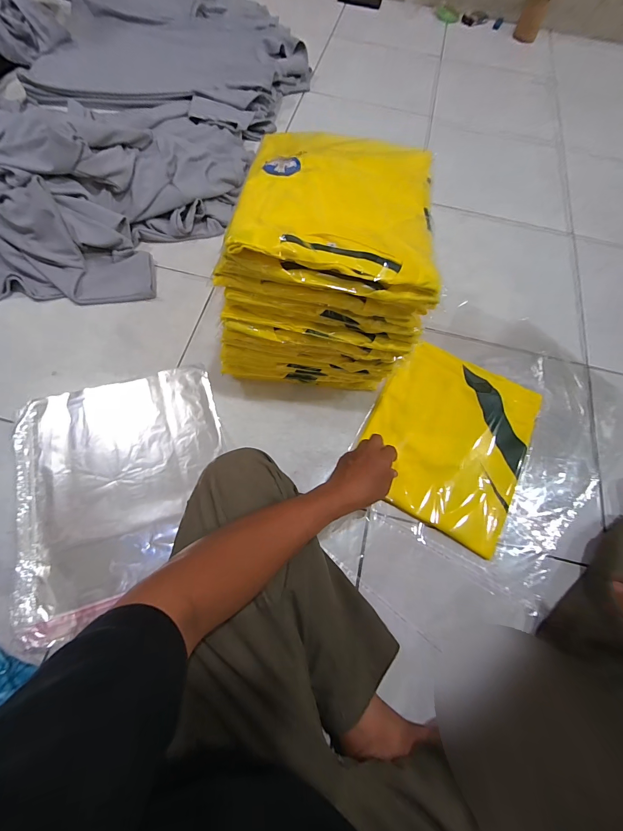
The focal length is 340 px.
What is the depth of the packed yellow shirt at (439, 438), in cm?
61.7
